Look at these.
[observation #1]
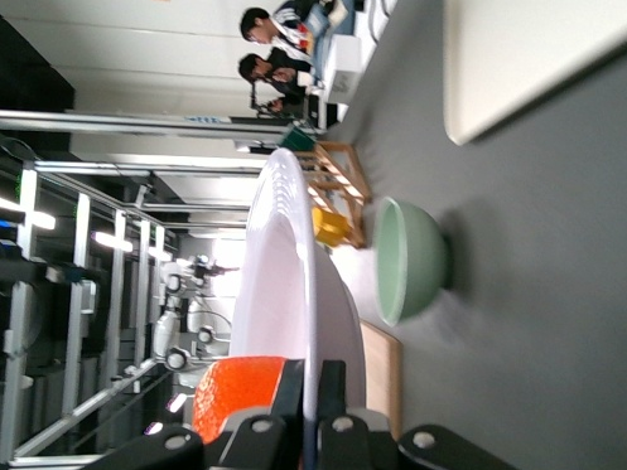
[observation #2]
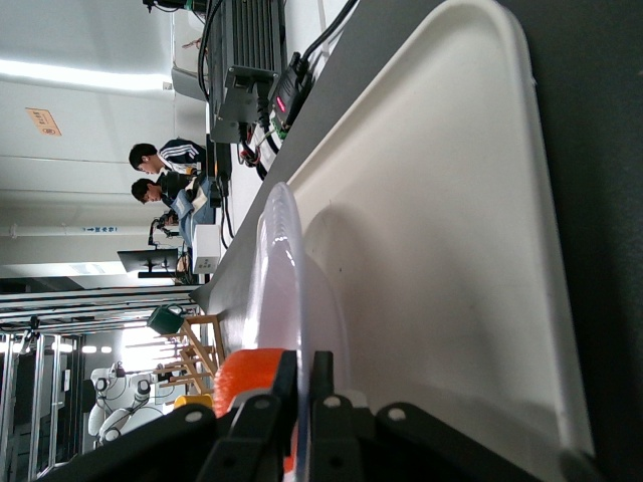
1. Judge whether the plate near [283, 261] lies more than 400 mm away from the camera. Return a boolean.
false
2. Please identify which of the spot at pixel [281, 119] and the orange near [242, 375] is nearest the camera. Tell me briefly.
The orange near [242, 375], I think.
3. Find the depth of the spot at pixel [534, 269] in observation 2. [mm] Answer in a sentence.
The depth is 113 mm.
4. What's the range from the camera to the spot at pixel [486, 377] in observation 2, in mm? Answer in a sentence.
The camera is 132 mm from the spot at pixel [486, 377] in observation 2.
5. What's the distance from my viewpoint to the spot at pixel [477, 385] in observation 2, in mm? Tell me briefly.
About 136 mm.
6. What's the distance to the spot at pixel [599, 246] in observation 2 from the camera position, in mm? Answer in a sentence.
The depth is 99 mm.
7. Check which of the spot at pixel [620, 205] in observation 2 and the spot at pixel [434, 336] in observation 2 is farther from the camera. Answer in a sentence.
The spot at pixel [434, 336] in observation 2 is farther.
